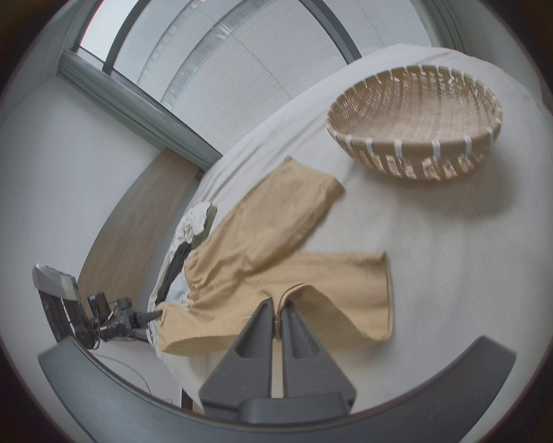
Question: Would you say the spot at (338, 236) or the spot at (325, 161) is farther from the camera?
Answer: spot at (325, 161)

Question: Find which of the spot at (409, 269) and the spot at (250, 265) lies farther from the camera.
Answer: spot at (250, 265)

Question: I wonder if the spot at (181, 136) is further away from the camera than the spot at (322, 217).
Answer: yes

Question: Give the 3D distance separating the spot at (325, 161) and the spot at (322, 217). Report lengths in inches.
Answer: 5.4

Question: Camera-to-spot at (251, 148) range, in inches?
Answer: 27.3

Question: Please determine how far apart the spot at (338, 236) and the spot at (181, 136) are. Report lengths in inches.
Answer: 57.5

